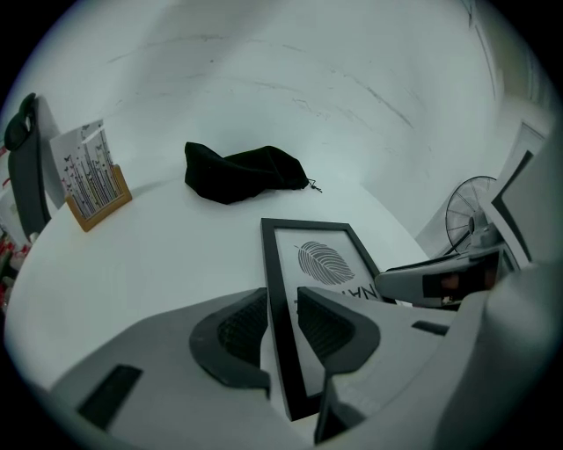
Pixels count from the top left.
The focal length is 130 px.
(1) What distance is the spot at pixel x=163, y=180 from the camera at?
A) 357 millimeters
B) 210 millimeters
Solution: B
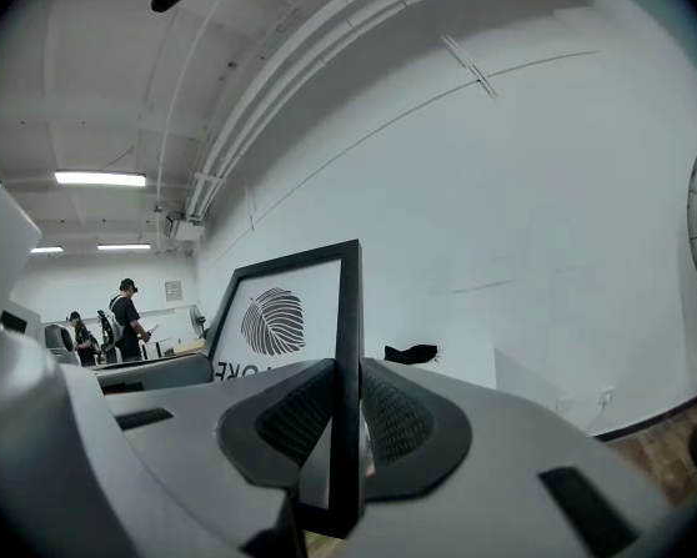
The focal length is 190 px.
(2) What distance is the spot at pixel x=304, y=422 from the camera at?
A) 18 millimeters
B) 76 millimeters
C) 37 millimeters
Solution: B
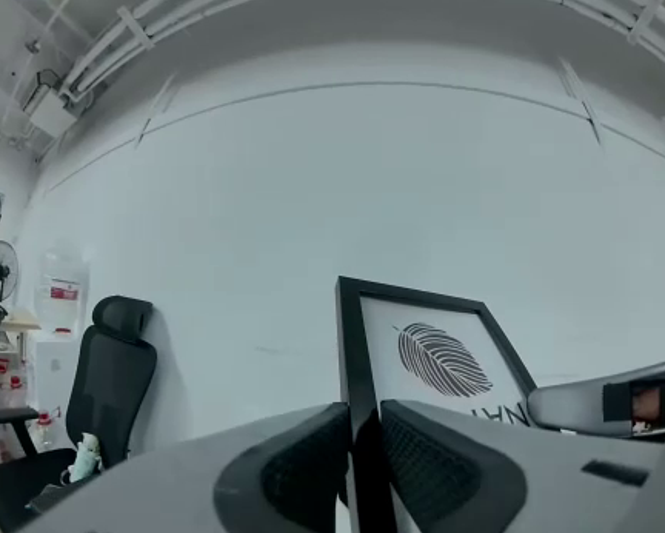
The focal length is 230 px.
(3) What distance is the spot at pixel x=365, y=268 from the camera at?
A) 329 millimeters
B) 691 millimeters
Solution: B
